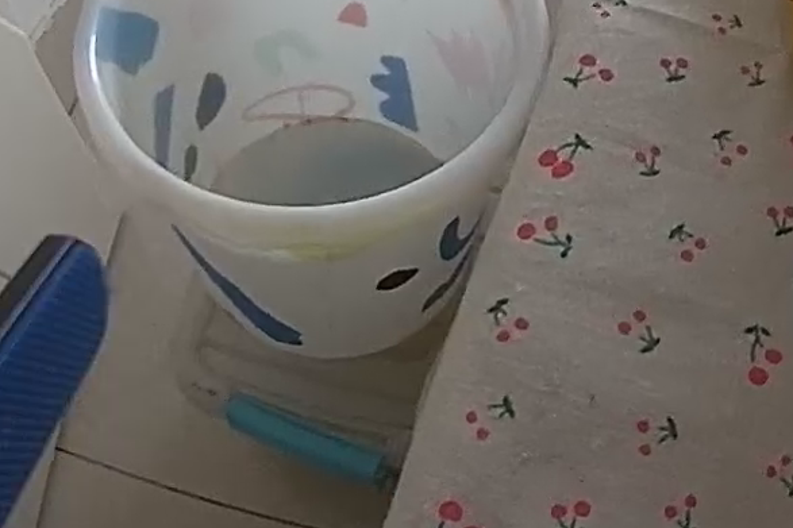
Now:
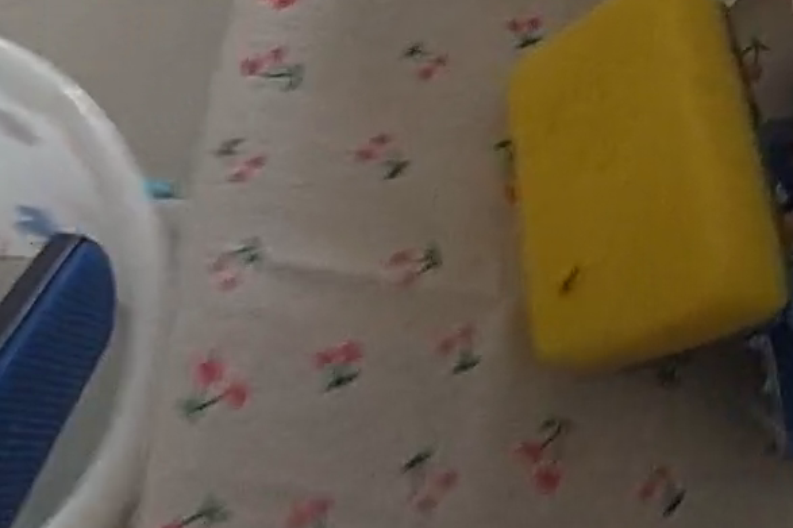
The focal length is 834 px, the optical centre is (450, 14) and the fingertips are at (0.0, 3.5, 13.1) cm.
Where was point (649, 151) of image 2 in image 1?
out of view
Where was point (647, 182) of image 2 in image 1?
out of view
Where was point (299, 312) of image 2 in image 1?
[649, 36]
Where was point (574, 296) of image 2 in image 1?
out of view
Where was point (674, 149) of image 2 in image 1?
out of view
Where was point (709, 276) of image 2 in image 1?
out of view
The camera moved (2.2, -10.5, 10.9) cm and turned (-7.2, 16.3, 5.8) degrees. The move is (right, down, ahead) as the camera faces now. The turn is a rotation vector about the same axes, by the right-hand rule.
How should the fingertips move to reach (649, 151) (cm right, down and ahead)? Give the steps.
Match in image 1: out of view, so can't triangulate
Depth ≈ 17.5 cm
Right of the camera ≈ 4.3 cm
Down from the camera ≈ 3.0 cm
Offset = (right, down, depth) - fingertips = (4.3, 3.0, 17.5) - (0.0, 3.5, 13.1) = (4.3, -0.5, 4.4) cm
Between the fingers? no
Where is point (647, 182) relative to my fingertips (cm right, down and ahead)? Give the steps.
Match in image 1: out of view, so can't triangulate
Depth ≈ 17.2 cm
Right of the camera ≈ 4.2 cm
Down from the camera ≈ 3.6 cm
Offset = (right, down, depth) - fingertips = (4.2, 3.6, 17.2) - (0.0, 3.5, 13.1) = (4.2, 0.1, 4.1) cm
Between the fingers? no
